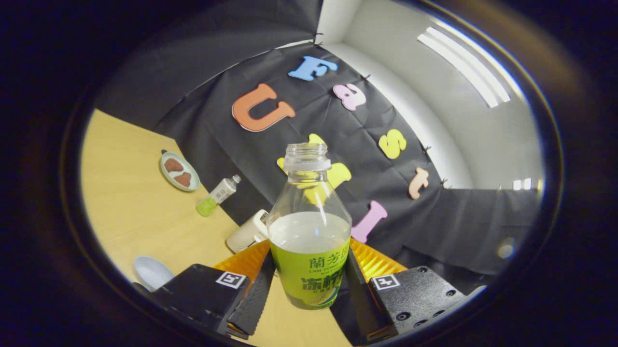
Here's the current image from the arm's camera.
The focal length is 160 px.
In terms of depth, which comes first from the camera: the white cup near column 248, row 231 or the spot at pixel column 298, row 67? The white cup near column 248, row 231
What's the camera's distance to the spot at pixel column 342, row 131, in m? 0.871 metres
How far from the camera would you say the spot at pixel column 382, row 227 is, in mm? 903 millimetres
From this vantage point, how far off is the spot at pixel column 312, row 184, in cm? 10.2 centimetres
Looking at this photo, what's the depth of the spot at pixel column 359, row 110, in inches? 35.7 inches
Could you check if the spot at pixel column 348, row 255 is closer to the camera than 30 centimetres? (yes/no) Yes
